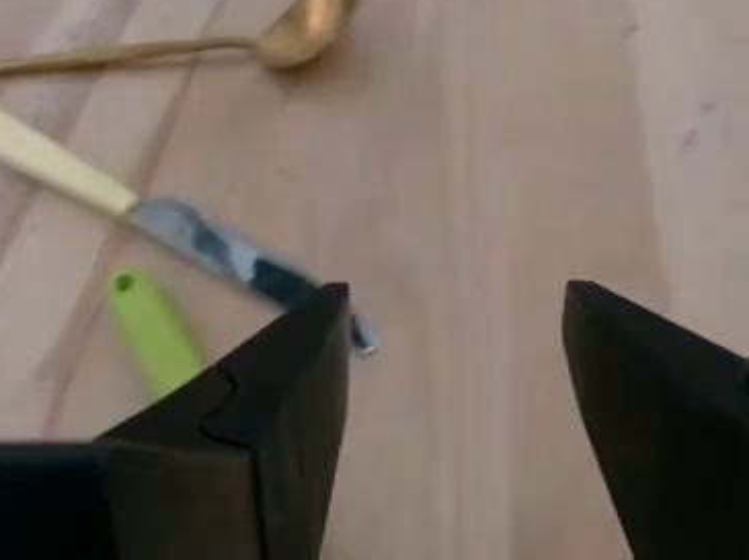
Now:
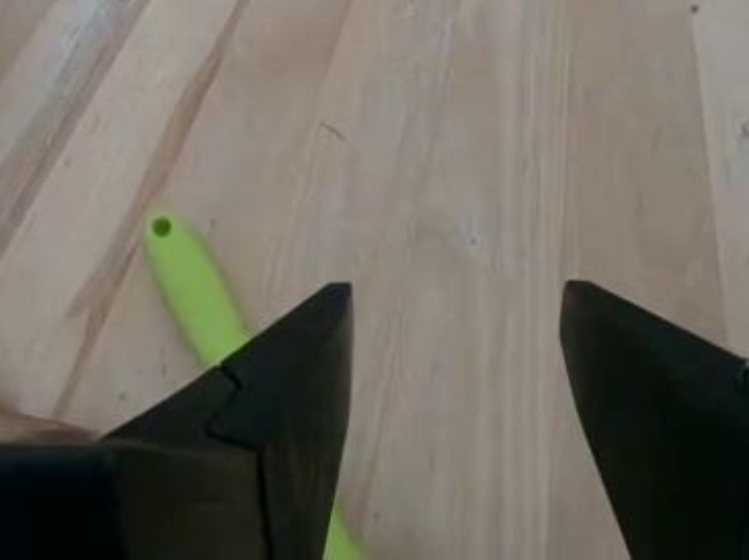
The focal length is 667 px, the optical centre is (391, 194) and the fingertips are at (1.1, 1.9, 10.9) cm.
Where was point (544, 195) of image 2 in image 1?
[494, 219]
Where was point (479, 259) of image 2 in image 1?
[433, 286]
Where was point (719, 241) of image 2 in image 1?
[663, 249]
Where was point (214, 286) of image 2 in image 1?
[176, 335]
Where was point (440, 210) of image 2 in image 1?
[395, 241]
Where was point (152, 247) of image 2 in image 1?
[116, 304]
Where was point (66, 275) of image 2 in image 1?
[34, 339]
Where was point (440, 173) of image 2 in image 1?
[393, 206]
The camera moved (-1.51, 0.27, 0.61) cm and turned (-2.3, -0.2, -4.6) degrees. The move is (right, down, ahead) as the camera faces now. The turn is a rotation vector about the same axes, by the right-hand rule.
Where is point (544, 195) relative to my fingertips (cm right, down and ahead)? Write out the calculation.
Match in image 1: (494, 219)
Lens distortion: small
Corrected for the turn = (494, 219) rotated by (2.3, 0.2, 4.6) degrees = (495, 201)
Disparity in x = 495 - 544 = -49 px
Pixels from centre = 495 - 391 = 104 px
Depth = (focal length · move right - pixels from centre · move ahead) / disparity = (667 · (-1.51) - 104 · 0.61) / (-49) = (-1007.17 - 63.44) / (-49) = -1070.61 / (-49) = 21.8 cm
Right of the camera = (x - centre x) · depth / focal length = (544 - 391) · 21.8 / 667 = 5.0 cm
Down from the camera = (y - centre y) · depth / focal length = (195 - 194) · 21.8 / 667 = 0.0 cm
From the fingertips = (right, down, depth) - fingertips = (5.0, 0.0, 21.8) - (1.1, 1.9, 10.9) = (3.9, -1.9, 10.9) cm
Would closing now pinch that exact spot? no
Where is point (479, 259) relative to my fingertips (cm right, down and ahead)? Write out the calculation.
Match in image 1: (433, 286)
Lens distortion: small
Corrected for the turn = (433, 286) rotated by (2.3, 0.2, 4.6) degrees = (429, 262)
Disparity in x = 429 - 479 = -50 px
Pixels from centre = 429 - 391 = 38 px
Depth = (focal length · move right - pixels from centre · move ahead) / disparity = (667 · (-1.51) - 38 · 0.61) / (-50) = (-1007.17 - 23.18) / (-50) = -1030.35 / (-50) = 20.6 cm
Right of the camera = (x - centre x) · depth / focal length = (479 - 391) · 20.6 / 667 = 2.7 cm
Down from the camera = (y - centre y) · depth / focal length = (259 - 194) · 20.6 / 667 = 2.0 cm
From the fingertips = (right, down, depth) - fingertips = (2.7, 2.0, 20.6) - (1.1, 1.9, 10.9) = (1.6, 0.1, 9.7) cm
Would closing now pinch that exact spot? no
